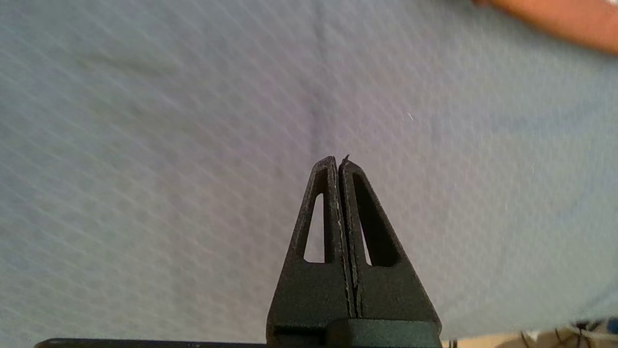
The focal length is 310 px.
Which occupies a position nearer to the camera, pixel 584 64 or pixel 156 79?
pixel 156 79

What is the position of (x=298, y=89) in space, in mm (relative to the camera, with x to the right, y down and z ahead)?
(-5, -43, 147)

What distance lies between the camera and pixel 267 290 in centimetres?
16.9

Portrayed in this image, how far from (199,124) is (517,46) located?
0.591ft

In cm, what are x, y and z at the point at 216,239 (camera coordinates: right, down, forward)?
(-4.5, 2.9, 15.3)

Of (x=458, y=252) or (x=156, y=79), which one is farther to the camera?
(x=458, y=252)

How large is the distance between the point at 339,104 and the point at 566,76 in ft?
0.50

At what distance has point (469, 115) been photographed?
180 millimetres

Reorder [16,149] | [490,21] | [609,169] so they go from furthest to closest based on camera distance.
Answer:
[609,169], [490,21], [16,149]

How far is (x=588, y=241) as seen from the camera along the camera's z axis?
0.24 metres

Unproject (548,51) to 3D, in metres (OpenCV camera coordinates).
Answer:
(0.143, -0.077, 0.184)

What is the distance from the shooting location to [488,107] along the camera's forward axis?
0.18m

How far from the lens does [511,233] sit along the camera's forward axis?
21.8 centimetres

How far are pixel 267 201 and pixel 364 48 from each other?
8.9cm

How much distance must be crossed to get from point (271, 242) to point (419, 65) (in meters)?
0.12

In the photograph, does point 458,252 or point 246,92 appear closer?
point 246,92

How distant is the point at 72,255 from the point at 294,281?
11.7 centimetres

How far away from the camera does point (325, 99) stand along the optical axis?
15.2cm

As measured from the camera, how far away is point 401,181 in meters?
0.18

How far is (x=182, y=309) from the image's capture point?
0.16 meters

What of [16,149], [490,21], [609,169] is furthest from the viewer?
[609,169]

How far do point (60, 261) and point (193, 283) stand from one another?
58 mm

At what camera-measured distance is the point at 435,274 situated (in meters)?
0.21
